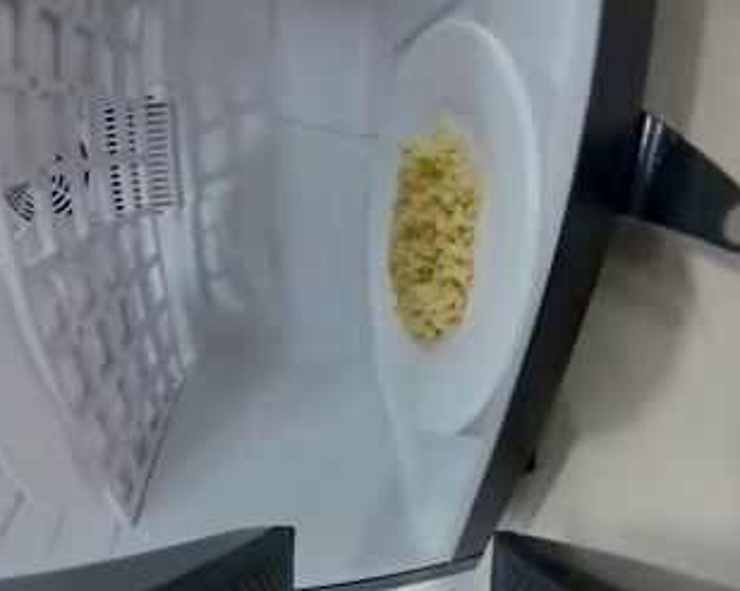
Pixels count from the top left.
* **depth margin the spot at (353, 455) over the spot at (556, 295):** 4.5 inches
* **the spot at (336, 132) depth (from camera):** 10.5 inches
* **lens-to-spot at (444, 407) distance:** 5.8 inches
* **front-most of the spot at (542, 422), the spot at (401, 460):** the spot at (542, 422)
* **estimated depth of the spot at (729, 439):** 3.0 inches
